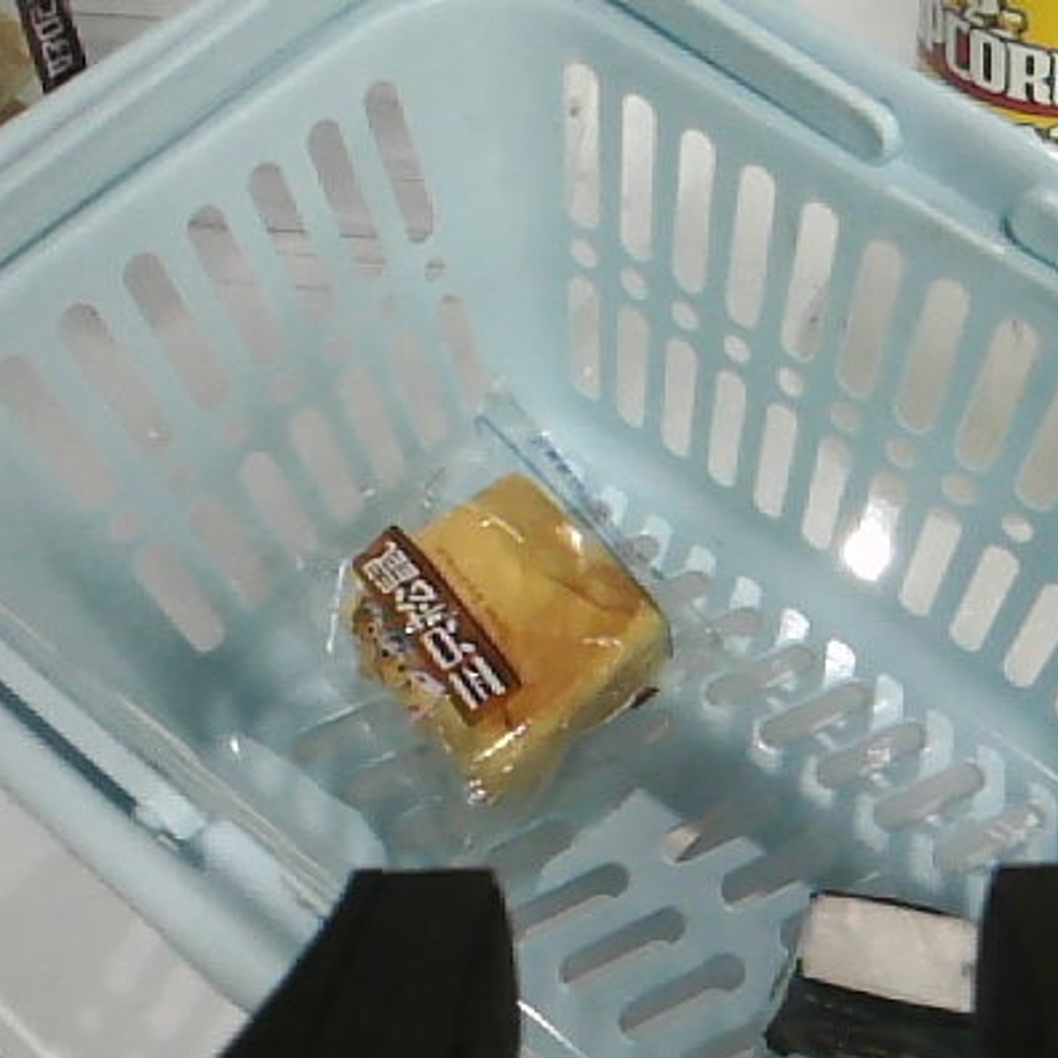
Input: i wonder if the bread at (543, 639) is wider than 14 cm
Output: no
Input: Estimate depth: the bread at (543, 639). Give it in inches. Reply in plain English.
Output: Relative to the camera, the bread at (543, 639) sits at a depth of 14.7 in.
